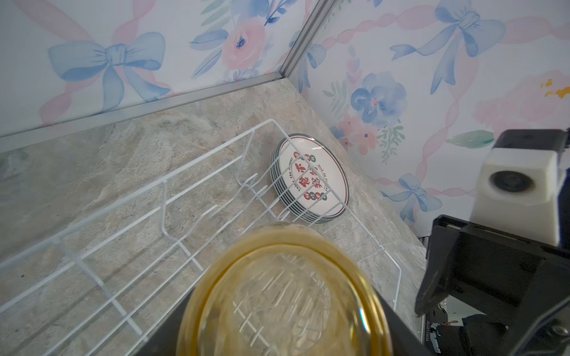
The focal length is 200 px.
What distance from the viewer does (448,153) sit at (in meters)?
0.55

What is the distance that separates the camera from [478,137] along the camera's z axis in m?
0.50

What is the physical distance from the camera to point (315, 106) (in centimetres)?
71.0

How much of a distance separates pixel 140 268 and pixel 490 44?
2.465 feet

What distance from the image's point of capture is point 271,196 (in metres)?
0.41

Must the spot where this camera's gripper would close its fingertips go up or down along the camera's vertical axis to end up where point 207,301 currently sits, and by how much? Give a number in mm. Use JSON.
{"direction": "up", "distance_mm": 17}

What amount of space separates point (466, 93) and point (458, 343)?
1.735ft

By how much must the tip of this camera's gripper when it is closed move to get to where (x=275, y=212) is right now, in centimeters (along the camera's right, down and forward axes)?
(-0.9, 0.5, 30.3)

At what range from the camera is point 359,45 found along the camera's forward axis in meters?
0.56

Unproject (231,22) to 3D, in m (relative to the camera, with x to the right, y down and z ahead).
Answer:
(-0.095, -0.291, 0.387)

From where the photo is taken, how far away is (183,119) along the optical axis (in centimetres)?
37.8

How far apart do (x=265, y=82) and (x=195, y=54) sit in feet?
0.84

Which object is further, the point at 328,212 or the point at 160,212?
the point at 328,212

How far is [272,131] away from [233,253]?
18.13 inches

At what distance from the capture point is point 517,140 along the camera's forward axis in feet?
0.47

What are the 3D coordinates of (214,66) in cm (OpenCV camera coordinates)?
(-14.5, -24.1, 44.1)

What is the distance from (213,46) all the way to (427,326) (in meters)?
0.76

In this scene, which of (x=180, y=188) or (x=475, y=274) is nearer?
(x=475, y=274)

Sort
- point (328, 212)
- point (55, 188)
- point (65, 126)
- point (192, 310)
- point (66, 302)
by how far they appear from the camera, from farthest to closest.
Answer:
point (328, 212) > point (65, 126) > point (55, 188) > point (66, 302) > point (192, 310)

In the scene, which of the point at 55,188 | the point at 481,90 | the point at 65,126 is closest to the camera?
the point at 55,188

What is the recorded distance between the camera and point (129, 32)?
0.890 ft

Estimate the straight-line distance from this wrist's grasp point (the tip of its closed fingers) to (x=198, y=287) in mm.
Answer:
42

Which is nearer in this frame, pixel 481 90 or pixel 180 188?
pixel 180 188

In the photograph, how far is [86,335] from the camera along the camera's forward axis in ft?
0.67

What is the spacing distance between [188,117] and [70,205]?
219 millimetres

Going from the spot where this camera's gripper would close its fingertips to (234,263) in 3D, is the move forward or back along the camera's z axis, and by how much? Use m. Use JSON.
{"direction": "back", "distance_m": 0.031}

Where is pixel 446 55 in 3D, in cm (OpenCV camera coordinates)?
(39.2, -28.2, 46.9)
